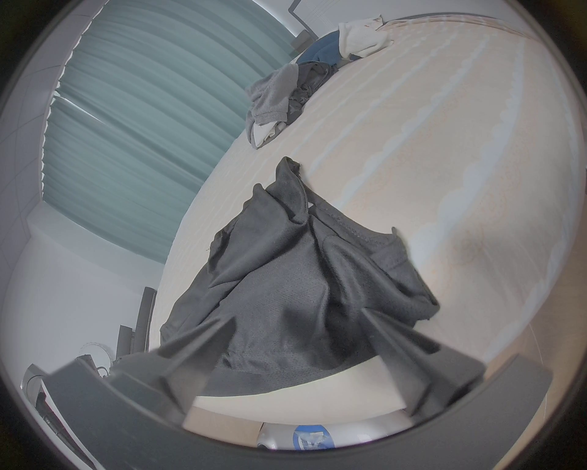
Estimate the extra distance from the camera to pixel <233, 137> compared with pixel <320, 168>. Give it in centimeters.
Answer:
109.2 centimetres more distance.
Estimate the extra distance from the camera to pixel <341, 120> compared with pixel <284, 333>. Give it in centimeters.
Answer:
8.7 centimetres more distance.
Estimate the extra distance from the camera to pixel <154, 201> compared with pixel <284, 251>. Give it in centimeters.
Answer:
128.1 centimetres more distance.
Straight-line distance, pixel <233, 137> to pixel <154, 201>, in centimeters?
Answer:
approx 115.8 centimetres
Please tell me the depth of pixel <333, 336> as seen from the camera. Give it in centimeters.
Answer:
It's 8.5 centimetres away.
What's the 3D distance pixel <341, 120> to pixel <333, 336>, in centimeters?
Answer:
I'd say 25.1 centimetres.
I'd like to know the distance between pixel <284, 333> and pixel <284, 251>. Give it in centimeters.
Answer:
Approximately 6.8 centimetres.
